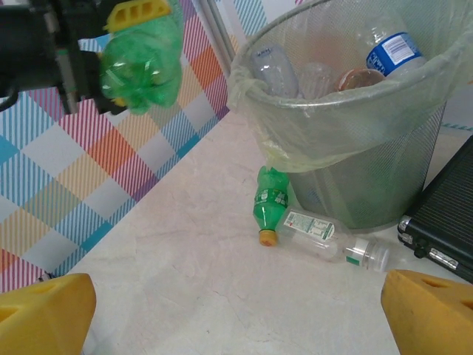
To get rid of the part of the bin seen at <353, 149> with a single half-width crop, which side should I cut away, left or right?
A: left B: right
B
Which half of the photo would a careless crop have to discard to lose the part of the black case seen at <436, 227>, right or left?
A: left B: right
B
